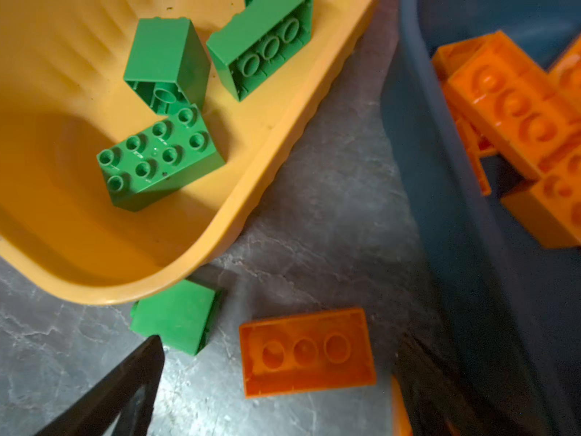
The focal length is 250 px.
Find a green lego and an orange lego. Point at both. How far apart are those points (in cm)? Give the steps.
Green lego: at (167, 70), depth ≈ 13.1 cm
Orange lego: at (303, 353), depth ≈ 11.4 cm
Difference in the image plane ≈ 15.0 cm
Depth difference = 13.1 - 11.4 = 1.7 cm
Total distance = √(difference in the image plane² + depth difference²) = √(15.0² + 1.7²) = 15.1 cm
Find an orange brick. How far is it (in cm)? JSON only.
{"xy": [503, 93], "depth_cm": 12.3}
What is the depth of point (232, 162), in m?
0.15
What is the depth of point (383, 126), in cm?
15.0
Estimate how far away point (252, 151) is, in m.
0.15
